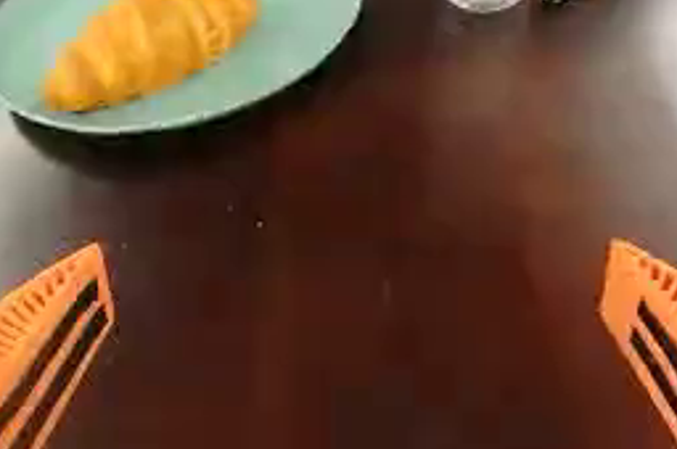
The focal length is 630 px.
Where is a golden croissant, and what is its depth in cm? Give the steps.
Position in the image: (152, 38)
Endpoints: (49, 72), (257, 2)
Size in pixels = √((257 − 49)² + (72 − 2)²) = 219 px
Real size ≈ 13.0 cm
Depth = focal length × real size ÷ size in pixels = 630 × 13.0 ÷ 219 = 37.4 cm
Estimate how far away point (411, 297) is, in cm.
27.2
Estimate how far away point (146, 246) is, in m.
0.302
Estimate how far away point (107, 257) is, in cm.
29.9
